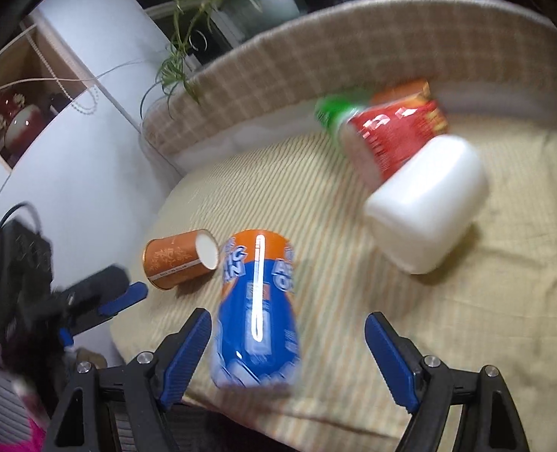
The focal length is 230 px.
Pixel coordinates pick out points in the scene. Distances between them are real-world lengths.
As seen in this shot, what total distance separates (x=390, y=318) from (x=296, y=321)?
3.12 inches

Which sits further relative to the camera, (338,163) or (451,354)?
(338,163)

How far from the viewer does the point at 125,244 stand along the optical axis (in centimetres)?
49.0

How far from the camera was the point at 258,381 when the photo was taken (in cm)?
11.8

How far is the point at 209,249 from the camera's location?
28.7 cm

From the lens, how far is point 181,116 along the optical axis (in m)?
0.435

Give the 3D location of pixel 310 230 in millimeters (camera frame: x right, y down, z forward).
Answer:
(34, 5, 244)

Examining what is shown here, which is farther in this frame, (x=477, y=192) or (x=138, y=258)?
(x=138, y=258)

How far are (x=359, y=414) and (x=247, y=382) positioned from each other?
0.278ft

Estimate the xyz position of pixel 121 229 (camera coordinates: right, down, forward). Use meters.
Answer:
(-0.389, -0.001, 0.482)

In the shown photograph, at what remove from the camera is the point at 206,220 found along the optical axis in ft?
1.205

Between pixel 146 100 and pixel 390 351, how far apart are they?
2.351 ft

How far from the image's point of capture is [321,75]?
294 millimetres

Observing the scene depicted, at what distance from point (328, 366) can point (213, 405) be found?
12.0 centimetres

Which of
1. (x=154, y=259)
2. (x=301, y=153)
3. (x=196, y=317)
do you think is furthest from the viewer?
(x=301, y=153)

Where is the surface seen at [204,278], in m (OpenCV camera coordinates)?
(-0.097, 0.067, 0.289)

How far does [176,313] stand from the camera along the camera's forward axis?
0.276 meters

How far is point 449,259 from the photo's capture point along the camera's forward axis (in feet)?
0.497

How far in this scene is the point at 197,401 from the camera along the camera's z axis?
0.577ft

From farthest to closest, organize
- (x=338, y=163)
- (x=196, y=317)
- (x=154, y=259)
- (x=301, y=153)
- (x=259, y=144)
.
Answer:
(x=259, y=144) > (x=301, y=153) > (x=338, y=163) > (x=154, y=259) > (x=196, y=317)

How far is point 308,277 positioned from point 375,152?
0.418ft

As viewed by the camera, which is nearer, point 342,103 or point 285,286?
point 285,286

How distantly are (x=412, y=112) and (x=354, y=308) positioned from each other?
18.7 centimetres
